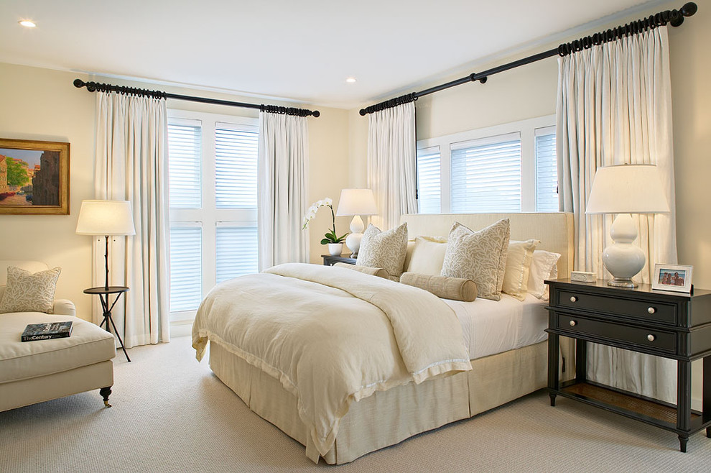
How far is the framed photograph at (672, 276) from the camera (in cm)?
255.1
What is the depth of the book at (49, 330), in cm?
294.3
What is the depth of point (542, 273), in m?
3.30
